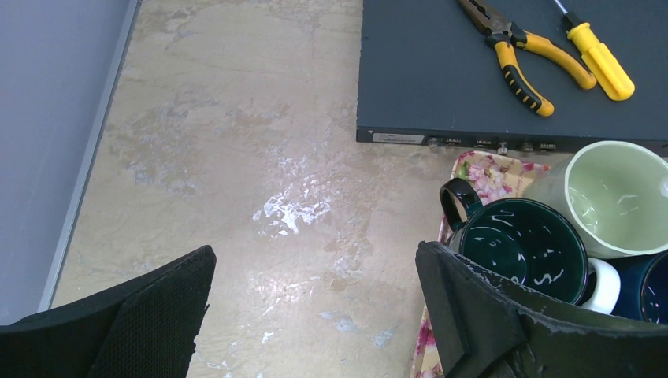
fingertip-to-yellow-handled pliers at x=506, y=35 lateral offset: 17.2 centimetres to the right
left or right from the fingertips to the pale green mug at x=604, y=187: right
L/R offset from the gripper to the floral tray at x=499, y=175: 17.2 centimetres to the right
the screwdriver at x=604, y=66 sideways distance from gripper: 25.3 centimetres to the right
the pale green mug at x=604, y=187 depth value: 29.3 centimetres
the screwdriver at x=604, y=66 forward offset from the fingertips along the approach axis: 21.2 centimetres
